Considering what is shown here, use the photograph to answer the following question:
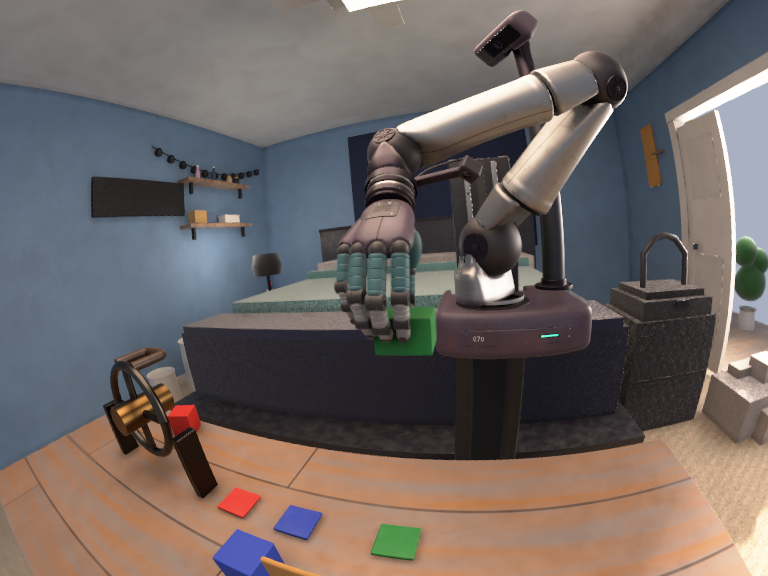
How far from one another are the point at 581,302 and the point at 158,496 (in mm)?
774

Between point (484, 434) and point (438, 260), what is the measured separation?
2.197 metres

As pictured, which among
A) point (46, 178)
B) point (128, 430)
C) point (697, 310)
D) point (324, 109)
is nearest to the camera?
point (128, 430)

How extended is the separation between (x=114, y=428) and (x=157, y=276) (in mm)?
2536

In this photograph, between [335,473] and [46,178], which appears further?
[46,178]

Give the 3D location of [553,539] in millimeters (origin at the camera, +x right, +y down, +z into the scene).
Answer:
(194, 288, 241)

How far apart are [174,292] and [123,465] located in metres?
2.678

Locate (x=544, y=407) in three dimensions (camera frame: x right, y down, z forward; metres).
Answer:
(0.686, 0.511, 1.160)

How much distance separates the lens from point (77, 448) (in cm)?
38.1

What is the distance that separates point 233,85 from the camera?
212.9 centimetres

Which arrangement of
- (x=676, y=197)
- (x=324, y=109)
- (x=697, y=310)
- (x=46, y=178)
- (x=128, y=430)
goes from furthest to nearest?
1. (x=324, y=109)
2. (x=676, y=197)
3. (x=46, y=178)
4. (x=697, y=310)
5. (x=128, y=430)

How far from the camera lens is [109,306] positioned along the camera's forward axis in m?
1.845

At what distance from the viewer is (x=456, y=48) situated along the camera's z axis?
1.963 m

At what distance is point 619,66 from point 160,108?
10.921 ft

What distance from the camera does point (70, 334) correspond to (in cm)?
146.7

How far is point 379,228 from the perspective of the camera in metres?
0.298

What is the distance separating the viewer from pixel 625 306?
1.367m

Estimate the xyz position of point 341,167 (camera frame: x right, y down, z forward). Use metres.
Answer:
(-0.532, -1.509, 3.723)

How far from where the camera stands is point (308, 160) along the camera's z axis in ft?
12.521

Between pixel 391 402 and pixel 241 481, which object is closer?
pixel 241 481

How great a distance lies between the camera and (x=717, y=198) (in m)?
1.279

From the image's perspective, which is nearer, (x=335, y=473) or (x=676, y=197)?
(x=335, y=473)

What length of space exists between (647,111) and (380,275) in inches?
142.65
